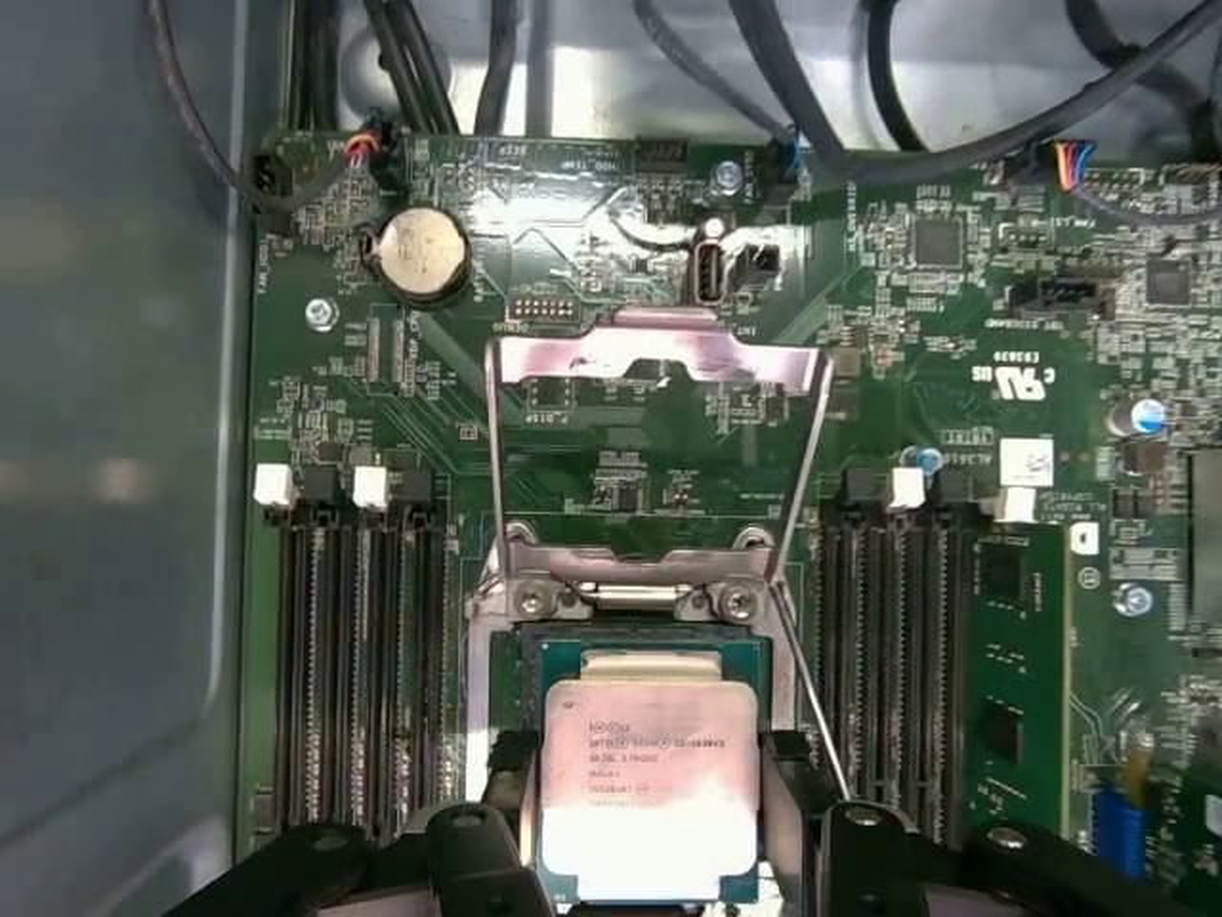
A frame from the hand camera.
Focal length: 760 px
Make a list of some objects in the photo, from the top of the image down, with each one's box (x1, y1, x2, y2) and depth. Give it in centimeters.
black cable: [729, 0, 1222, 183], 16.9 cm
black cable: [474, 0, 517, 136], 19.4 cm
black cable: [386, 0, 460, 136], 18.7 cm
black cable: [147, 0, 348, 214], 13.7 cm
black cable: [634, 0, 792, 143], 19.4 cm
black cable: [365, 0, 432, 132], 18.7 cm
black cable: [865, 0, 928, 153], 18.6 cm
black cable: [309, 0, 338, 130], 19.1 cm
black cable: [286, 0, 311, 130], 19.0 cm
green computer motherboard: [239, 138, 1222, 909], 16.1 cm
black memory slot: [311, 508, 344, 821], 17.0 cm
black memory slot: [323, 510, 359, 823], 17.1 cm
black memory slot: [273, 514, 309, 829], 17.1 cm
black memory slot: [365, 518, 403, 842], 17.1 cm
black memory slot: [876, 522, 909, 806], 17.5 cm
black memory slot: [938, 527, 976, 848], 17.3 cm
black memory slot: [857, 527, 890, 800], 17.5 cm
black memory slot: [899, 527, 936, 814], 17.3 cm

